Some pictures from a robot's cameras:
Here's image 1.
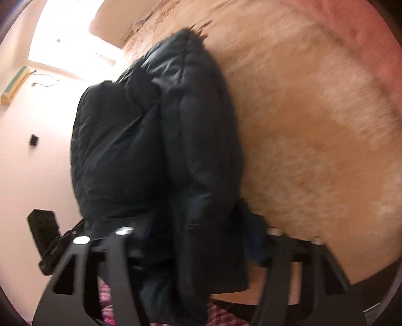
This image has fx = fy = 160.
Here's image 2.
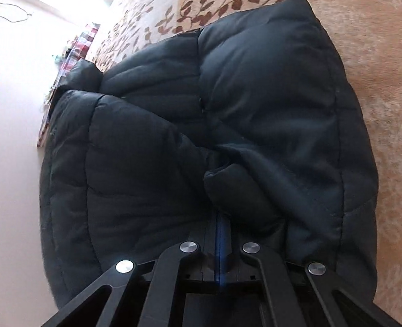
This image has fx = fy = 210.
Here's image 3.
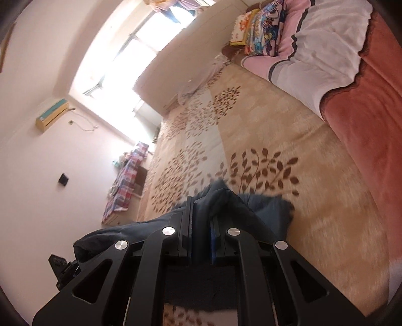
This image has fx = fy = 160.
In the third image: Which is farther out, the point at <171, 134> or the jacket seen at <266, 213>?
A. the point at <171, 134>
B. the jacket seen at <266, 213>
A

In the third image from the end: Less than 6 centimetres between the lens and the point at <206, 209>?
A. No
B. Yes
A

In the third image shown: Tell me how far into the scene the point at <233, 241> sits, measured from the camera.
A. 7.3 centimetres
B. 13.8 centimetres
A

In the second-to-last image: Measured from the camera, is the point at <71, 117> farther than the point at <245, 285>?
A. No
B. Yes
B

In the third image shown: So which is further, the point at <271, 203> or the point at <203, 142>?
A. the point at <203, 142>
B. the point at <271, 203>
A

